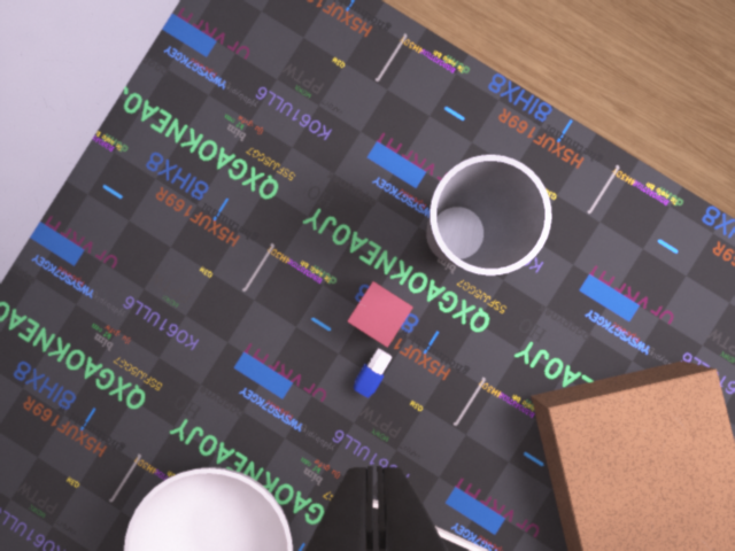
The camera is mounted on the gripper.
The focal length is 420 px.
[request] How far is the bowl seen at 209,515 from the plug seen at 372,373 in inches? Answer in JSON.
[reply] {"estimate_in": 6.5}
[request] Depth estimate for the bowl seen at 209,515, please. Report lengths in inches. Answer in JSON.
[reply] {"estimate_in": 12.4}
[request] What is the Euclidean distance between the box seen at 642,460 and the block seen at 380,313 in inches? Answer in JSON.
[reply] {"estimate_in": 8.0}
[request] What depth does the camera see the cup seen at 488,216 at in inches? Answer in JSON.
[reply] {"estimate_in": 11.7}
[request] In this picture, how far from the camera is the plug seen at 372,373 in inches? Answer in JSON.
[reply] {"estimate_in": 12.1}
